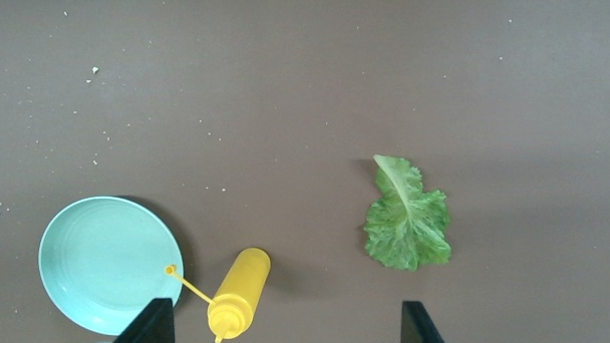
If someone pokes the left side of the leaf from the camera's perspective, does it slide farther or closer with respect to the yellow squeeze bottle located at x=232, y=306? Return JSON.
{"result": "farther"}
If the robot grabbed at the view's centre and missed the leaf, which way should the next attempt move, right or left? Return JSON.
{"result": "right"}
